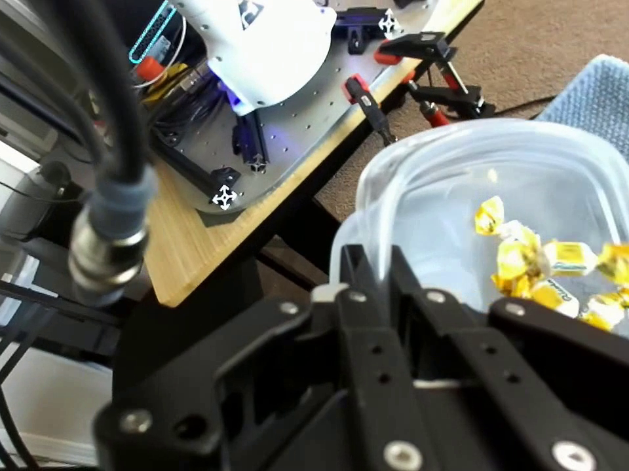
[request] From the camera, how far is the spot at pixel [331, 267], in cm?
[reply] 17.4 cm
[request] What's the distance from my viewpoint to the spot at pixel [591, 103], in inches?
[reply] 16.6 in
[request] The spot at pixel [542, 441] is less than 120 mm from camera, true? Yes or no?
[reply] yes
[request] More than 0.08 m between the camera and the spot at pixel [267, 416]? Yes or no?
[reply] yes
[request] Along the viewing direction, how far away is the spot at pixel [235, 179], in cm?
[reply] 61.7 cm
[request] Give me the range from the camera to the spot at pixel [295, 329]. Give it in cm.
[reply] 11.6 cm
